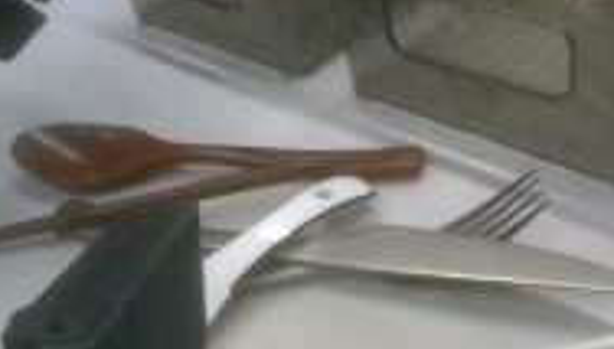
Q: The knife at (445, 256) and the point at (409, 220): which of them is farther from the lens?
A: the point at (409, 220)
Q: What's the range from the camera to the fork at (501, 203)?
A: 253 mm
Q: Guess how far the point at (569, 236) is from the lens.
A: 242 mm
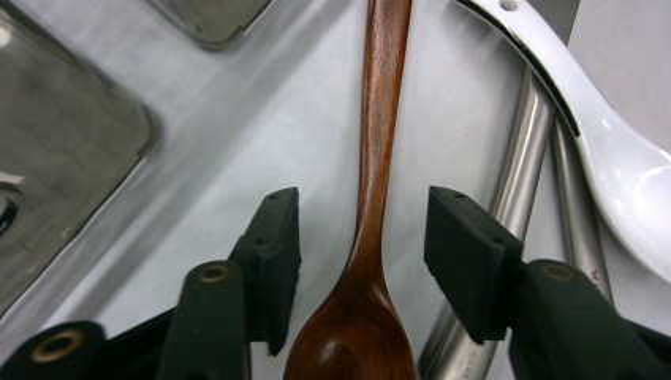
Q: The point at (54, 345) and the point at (284, 84): which of them is farther from the lens?
A: the point at (284, 84)
Q: What's the range from the camera to the brown wooden spoon at (379, 159)?
A: 113 mm
Q: Guess how far the point at (247, 53) is from the lens.
A: 125 mm
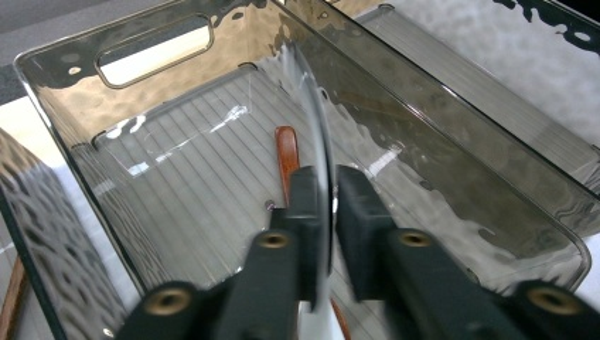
Q: The brown spoon at (285, 152) and the point at (14, 217): which of them is farther from the lens?
A: the brown spoon at (285, 152)
Q: What's the range from the camera to the point at (554, 77)?
A: 257 mm
Q: Guess how far the point at (34, 200) is from the lens.
A: 153 mm
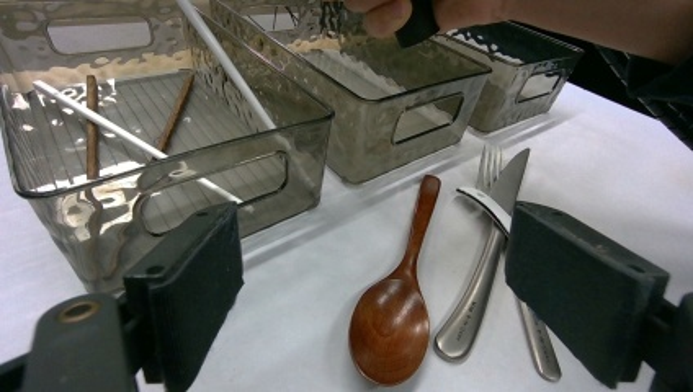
Q: The knife at (512, 185) and the fork at (478, 270): which of them is farther from the lens?
A: the knife
Q: What's the range from the camera to the wooden spoon at (393, 314)?
A: 183 mm
Q: Guess how far the point at (79, 286) is from the lens.
A: 191 mm
